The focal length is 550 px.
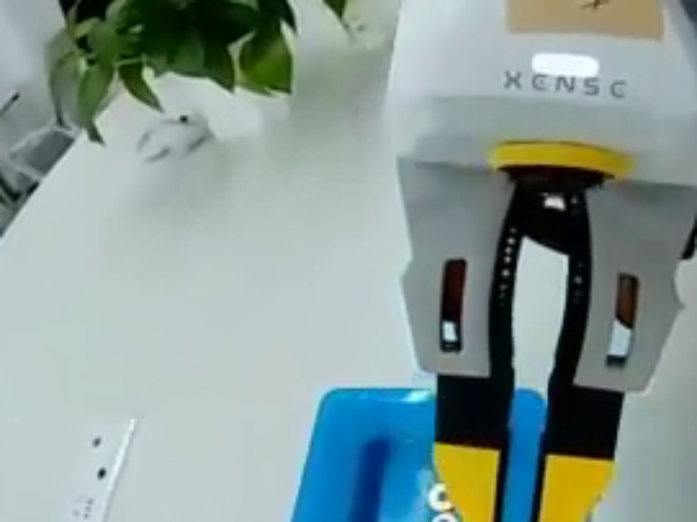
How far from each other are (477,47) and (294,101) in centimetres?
66.0

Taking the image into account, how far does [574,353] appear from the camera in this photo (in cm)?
14.4

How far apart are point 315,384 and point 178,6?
1.335 feet

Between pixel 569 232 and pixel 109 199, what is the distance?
2.367 feet

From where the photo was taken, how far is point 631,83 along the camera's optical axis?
70 mm

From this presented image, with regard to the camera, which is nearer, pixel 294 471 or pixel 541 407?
pixel 541 407

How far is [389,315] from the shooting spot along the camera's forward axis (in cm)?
38.8

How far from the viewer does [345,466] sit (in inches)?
11.56

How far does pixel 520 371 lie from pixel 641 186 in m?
0.211

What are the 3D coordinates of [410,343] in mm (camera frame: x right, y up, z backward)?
(41, -55, -364)

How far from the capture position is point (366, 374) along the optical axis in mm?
360

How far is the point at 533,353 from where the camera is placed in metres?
0.321

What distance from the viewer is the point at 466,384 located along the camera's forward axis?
0.153 metres

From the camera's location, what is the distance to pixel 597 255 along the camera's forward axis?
0.135 meters

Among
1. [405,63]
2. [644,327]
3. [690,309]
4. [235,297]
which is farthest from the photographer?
[235,297]

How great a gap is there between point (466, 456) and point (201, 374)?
0.311 meters

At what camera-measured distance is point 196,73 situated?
50.9 centimetres

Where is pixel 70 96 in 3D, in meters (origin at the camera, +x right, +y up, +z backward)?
(-0.324, 0.182, -0.538)

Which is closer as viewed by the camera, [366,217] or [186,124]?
[366,217]

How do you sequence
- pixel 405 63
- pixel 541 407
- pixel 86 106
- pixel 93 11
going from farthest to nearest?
pixel 93 11 > pixel 86 106 > pixel 541 407 > pixel 405 63

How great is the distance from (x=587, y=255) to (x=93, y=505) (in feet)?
1.344

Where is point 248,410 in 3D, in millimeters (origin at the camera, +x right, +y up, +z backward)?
(-76, -103, -377)

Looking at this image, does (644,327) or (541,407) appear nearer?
(644,327)
